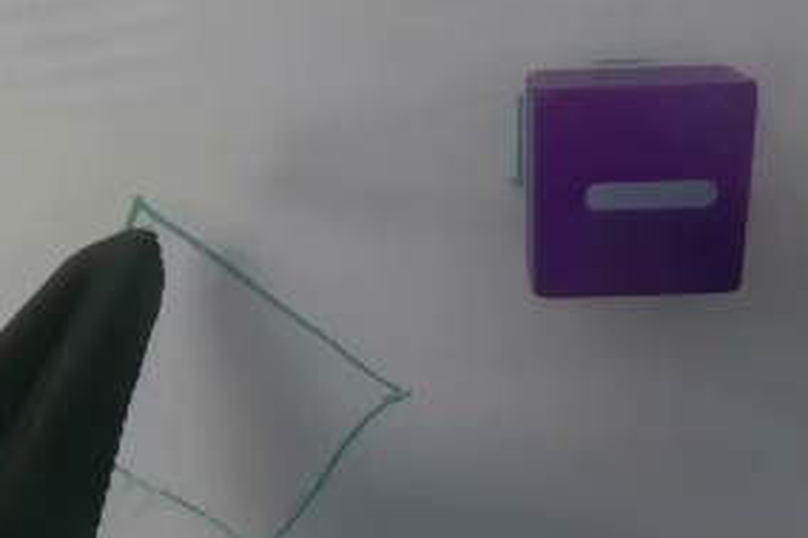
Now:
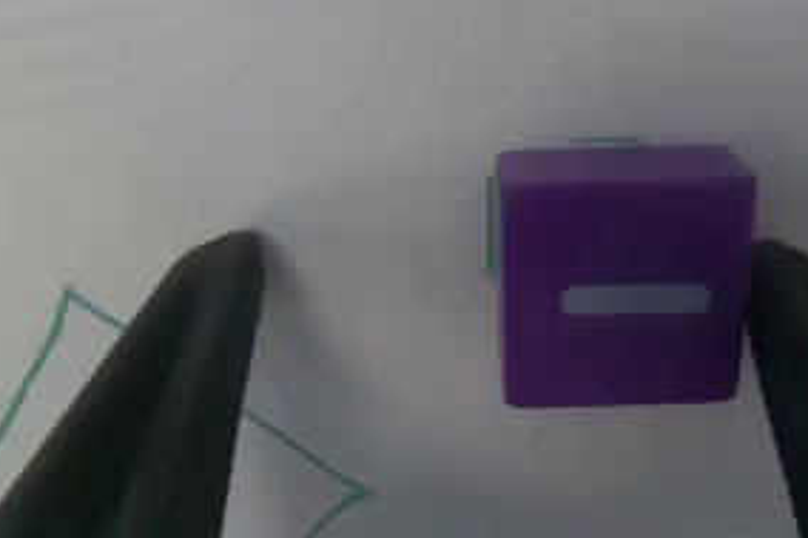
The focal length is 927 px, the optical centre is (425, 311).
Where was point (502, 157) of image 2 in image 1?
[531, 76]
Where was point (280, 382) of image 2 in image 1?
[326, 288]
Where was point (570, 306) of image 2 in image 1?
[593, 202]
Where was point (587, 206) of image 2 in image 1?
[608, 109]
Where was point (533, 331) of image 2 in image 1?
[559, 226]
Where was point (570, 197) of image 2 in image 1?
[593, 101]
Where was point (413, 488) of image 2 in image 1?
[446, 390]
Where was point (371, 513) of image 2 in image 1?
[406, 415]
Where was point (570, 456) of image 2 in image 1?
[589, 360]
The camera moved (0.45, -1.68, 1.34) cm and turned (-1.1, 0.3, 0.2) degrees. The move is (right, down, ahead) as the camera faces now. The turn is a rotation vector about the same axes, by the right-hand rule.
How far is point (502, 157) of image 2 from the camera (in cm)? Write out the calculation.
In image 1: (531, 76)
Lens distortion: small
With the camera's turn undone = (531, 76) rotated by (1.1, -0.3, -0.2) degrees = (526, 57)
Parallax in y = 57 - 157 = -100 px
Pixels from centre = 57 - 311 = -254 px
Depth = (focal length * move down - pixels from centre * move ahead) / parallax = (927 * (-1.68) - (-254) * 1.34) / (-100) = (-1557.36 - (-340.36)) / (-100) = -1217 / (-100) = 12.2 cm
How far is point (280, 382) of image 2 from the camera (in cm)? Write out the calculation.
In image 1: (326, 288)
Lens distortion: small
With the camera's turn undone = (326, 288) rotated by (1.1, -0.3, -0.2) degrees = (321, 271)
Parallax in y = 271 - 382 = -111 px
Pixels from centre = 271 - 311 = -40 px
Depth = (focal length * move down - pixels from centre * move ahead) / parallax = (927 * (-1.68) - (-40) * 1.34) / (-111) = (-1557.36 - (-53.6)) / (-111) = -1503.76 / (-111) = 13.5 cm
